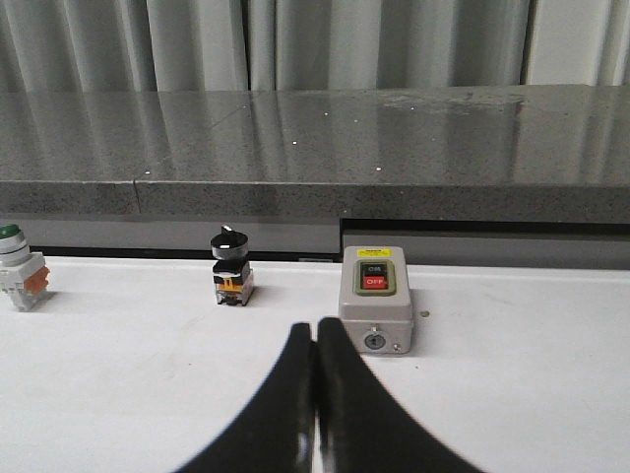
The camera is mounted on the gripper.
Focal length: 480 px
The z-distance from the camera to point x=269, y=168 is 22 inches.
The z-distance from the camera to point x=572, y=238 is 20 inches.
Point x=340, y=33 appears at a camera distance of 41 inches.
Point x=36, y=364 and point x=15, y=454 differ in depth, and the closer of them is point x=15, y=454.
